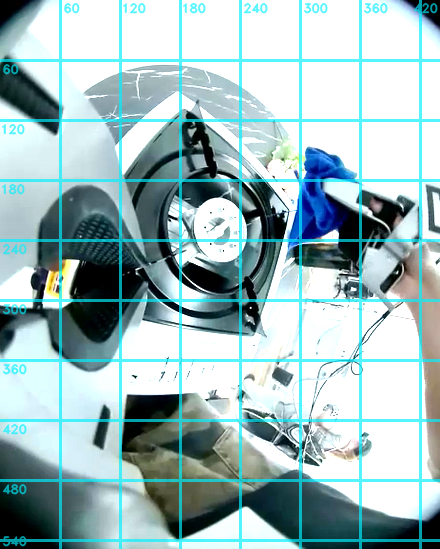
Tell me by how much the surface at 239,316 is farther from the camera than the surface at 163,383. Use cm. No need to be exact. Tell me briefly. Something like 5 centimeters.
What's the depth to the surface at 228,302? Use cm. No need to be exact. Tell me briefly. Around 16 centimeters.
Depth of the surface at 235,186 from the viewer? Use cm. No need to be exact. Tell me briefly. About 15 centimeters.
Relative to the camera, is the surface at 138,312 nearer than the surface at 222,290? Yep
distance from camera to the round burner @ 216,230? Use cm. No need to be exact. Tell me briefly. Around 15 centimeters.
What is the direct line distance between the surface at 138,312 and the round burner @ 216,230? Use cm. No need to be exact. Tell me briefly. Looks like 11 centimeters.
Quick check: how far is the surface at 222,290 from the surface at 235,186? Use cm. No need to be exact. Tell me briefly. roughly 12 centimeters
